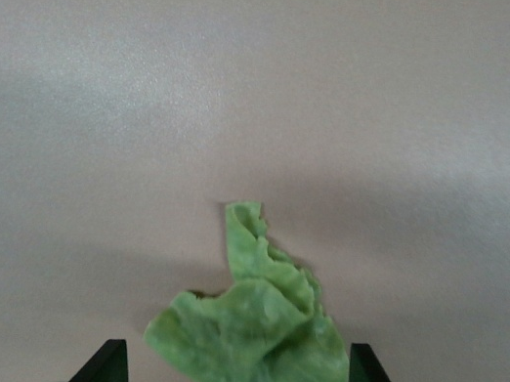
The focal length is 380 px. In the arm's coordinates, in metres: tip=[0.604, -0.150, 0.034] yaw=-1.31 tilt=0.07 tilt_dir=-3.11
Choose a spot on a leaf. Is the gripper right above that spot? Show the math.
Leaf: pixel (260, 356)
Spot straight below the gripper: (242, 341)
Offset right in the picture ≈ 0.008 m
Offset up in the picture ≈ -0.008 m
Picture right, in the arm's axes = (cos(yaw), sin(yaw)) = (cos(-1.31), sin(-1.31)) = (0.258, -0.966)
Picture up, in the arm's axes = (-sin(yaw), cos(yaw)) = (0.966, 0.258)
Move = offset right · picture right + offset up · picture up = 0.008 · (0.258, -0.966) + (-0.008) · (0.966, 0.258) = (-0.006, -0.010) m
Goal = tip + move = (0.604, -0.150) + (-0.006, -0.010) = (0.598, -0.160) m
Length of the move = √((-0.006)² + (-0.010)²) = 0.012 m
Lined up (within 0.02 m)? 0.012 < 0.02, so yes
